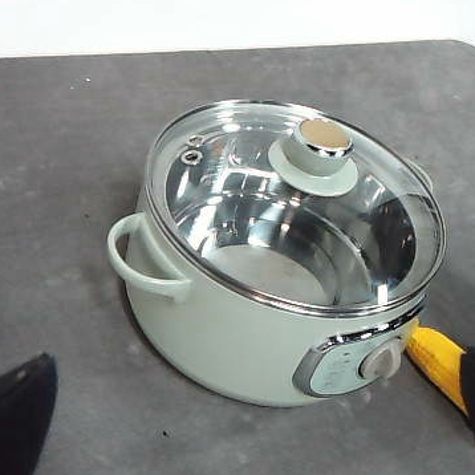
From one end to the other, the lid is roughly 23.5 cm.
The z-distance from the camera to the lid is 54.1 cm.
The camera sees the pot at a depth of 58.4 cm.
